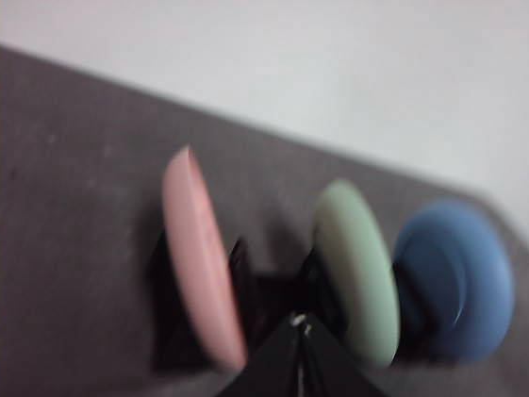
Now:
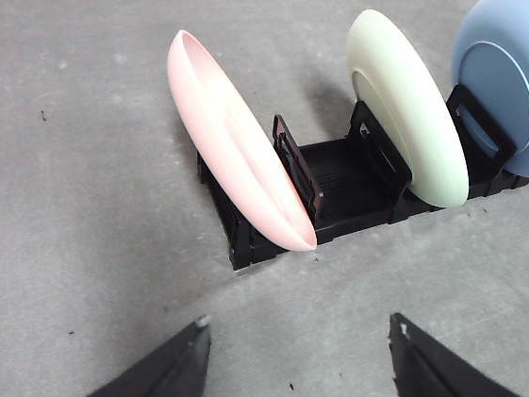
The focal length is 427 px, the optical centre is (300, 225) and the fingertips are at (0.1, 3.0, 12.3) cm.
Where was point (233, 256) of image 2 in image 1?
[157, 356]
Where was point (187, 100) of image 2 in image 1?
[177, 202]
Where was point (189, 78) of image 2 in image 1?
[185, 186]
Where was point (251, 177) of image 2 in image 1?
[212, 281]
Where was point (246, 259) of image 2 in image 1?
[170, 363]
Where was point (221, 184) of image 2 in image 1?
[181, 277]
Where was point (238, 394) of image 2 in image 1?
out of view
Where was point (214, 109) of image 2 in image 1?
[197, 216]
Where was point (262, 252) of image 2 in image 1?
[188, 359]
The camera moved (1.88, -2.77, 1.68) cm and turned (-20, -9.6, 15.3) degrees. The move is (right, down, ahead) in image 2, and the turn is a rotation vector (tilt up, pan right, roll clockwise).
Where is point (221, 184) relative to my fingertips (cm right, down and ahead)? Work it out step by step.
In image 1: (181, 277)
Lens distortion: small
Without the rotation = (181, 277) rotated by (20, 9.6, -15.3) degrees = (252, 148)
Shift in y = 148 − 184 = -36 px
Pixels from centre = 148 − 225 = -77 px
Depth = (focal length × move down − pixels from centre × move ahead) / shift = (427 × (-2.77) − (-77) × 1.68) / (-36) = (-1182.79 − (-129.36)) / (-36) = -1053.43 / (-36) = 29.3 cm
Right of the camera = (x − centre x) × depth / focal length = (221 − 300) × 29.3 / 427 = -5.4 cm
Down from the camera = (y − centre y) × depth / focal length = (184 − 225) × 29.3 / 427 = -2.8 cm
Offset = (right, down, depth) − fingertips = (-5.4, -2.8, 29.3) − (0.1, 3.0, 12.3) = (-5.5, -5.8, 17.0) cm
Between the fingers? no
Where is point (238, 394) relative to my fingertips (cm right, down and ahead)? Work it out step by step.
In image 1: out of view, so can't triangulate
Depth ≈ 33.9 cm
Right of the camera = (x − centre x) × depth / focal length = (238 − 300) × 33.9 / 427 = -4.9 cm
Down from the camera = (y − centre y) × depth / focal length = (394 − 225) × 33.9 / 427 = 13.4 cm
Offset = (right, down, depth) − fingertips = (-4.9, 13.4, 33.9) − (0.1, 3.0, 12.3) = (-5.0, 10.4, 21.6) cm
Between the fingers? no
